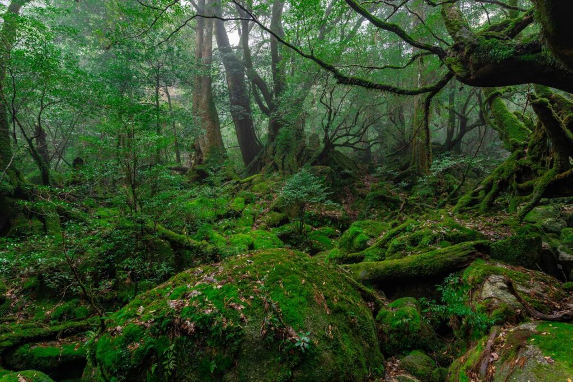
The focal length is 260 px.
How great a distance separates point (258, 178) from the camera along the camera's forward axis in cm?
1432

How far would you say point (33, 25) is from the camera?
808 cm

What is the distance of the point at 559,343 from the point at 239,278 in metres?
3.51

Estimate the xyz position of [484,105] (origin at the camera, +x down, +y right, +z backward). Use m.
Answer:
(-2.92, 6.78, -9.00)

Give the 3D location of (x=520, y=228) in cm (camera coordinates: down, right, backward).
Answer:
(79, 491, -552)

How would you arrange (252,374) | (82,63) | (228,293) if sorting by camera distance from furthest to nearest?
(82,63)
(228,293)
(252,374)

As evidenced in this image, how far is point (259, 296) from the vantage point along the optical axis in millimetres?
3268

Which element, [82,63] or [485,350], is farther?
[82,63]

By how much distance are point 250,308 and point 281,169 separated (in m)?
12.5

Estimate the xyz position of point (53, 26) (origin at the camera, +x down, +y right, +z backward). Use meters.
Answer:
(-5.76, -8.15, -9.23)

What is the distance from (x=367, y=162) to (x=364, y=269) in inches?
730

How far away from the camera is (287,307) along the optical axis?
3.16 meters

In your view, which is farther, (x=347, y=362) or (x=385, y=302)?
(x=385, y=302)

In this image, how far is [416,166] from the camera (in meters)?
15.1

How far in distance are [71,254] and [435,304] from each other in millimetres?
6544

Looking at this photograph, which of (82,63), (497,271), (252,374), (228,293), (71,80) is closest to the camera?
(252,374)

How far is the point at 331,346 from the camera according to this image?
9.74 feet

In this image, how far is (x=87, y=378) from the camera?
2918 millimetres

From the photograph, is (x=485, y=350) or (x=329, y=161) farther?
(x=329, y=161)

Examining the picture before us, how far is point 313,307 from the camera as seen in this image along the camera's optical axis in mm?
3271

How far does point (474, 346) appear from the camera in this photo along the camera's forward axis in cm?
327

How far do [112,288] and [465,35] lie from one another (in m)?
8.40

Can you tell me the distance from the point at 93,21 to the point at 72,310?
2012cm
